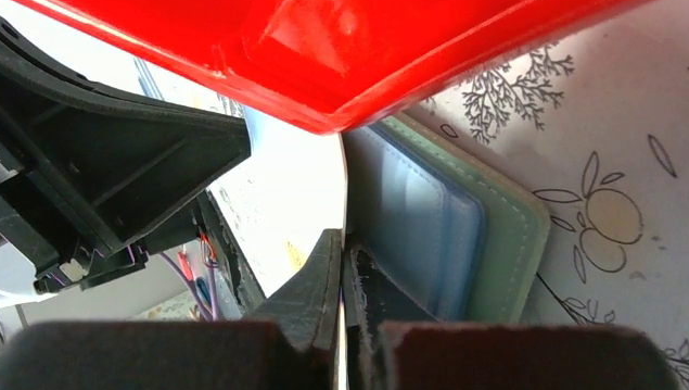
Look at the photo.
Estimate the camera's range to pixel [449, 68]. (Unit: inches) 2.2
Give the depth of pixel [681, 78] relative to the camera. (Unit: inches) 2.4
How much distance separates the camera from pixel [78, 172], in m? 0.195
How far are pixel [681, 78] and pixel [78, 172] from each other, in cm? 20.5
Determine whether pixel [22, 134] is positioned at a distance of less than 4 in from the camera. No.
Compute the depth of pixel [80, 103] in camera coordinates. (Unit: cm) 18.1
